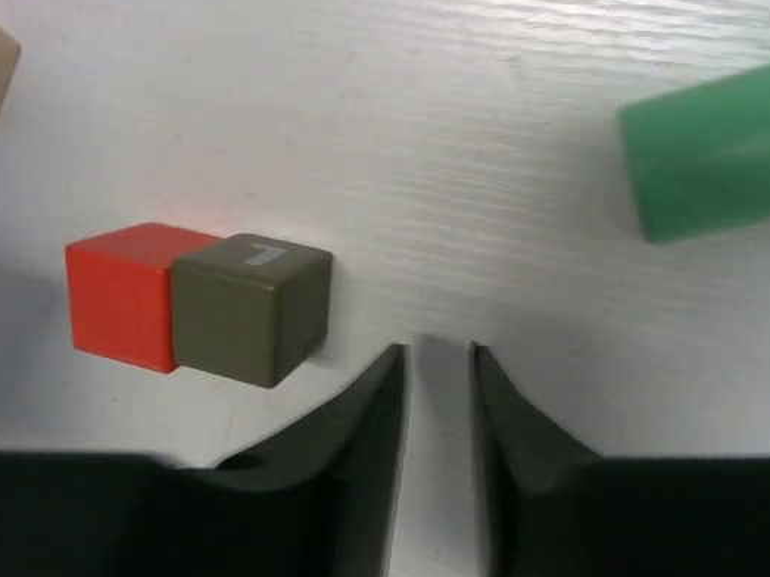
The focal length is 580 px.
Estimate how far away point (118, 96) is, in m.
0.16
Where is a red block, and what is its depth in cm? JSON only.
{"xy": [117, 271], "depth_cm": 14.1}
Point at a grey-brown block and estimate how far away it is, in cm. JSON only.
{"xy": [251, 295], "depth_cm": 13.4}
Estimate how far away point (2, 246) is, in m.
0.18
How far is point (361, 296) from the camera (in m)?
0.16
